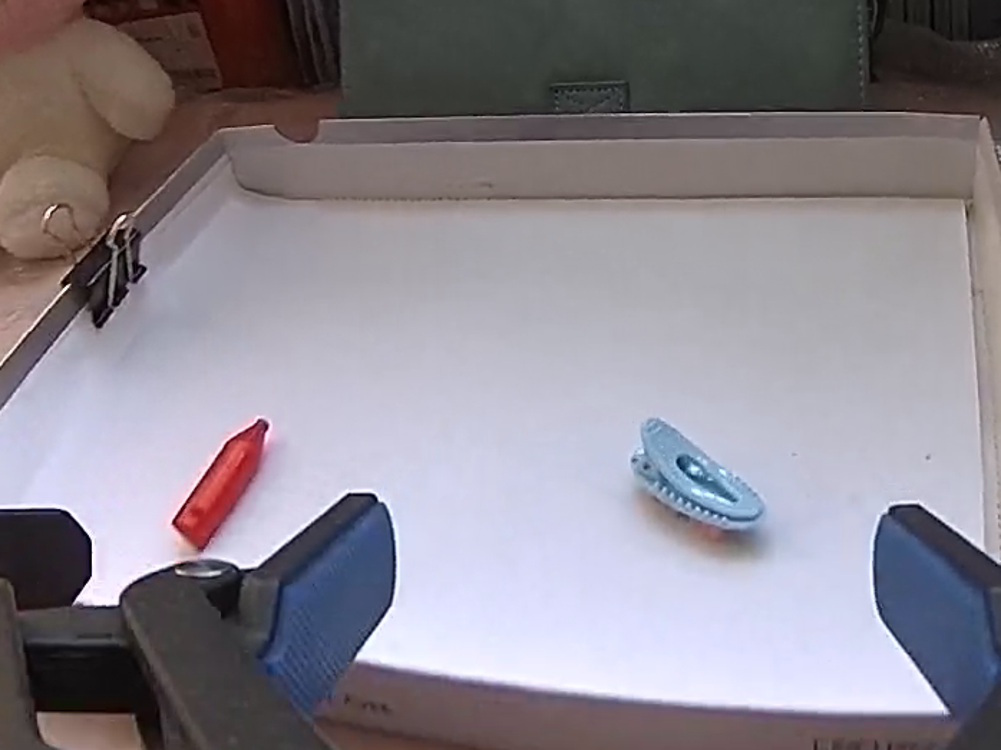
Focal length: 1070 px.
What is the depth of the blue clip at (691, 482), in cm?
27.5
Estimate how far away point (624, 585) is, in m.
0.25
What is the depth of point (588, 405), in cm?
30.3
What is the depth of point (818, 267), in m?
0.34
